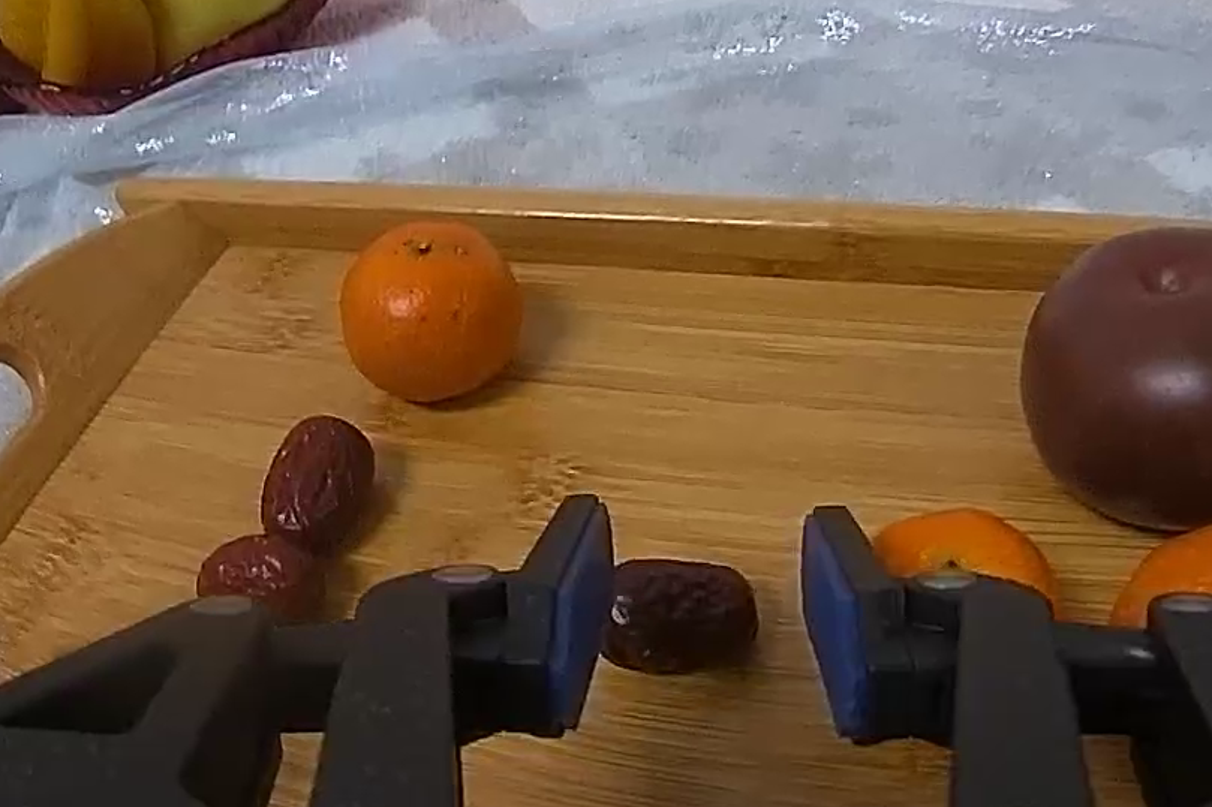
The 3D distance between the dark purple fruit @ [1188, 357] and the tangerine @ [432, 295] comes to 156mm.
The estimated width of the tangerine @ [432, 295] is 42mm.
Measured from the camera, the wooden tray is 254mm away.
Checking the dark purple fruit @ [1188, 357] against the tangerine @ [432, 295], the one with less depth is the dark purple fruit.
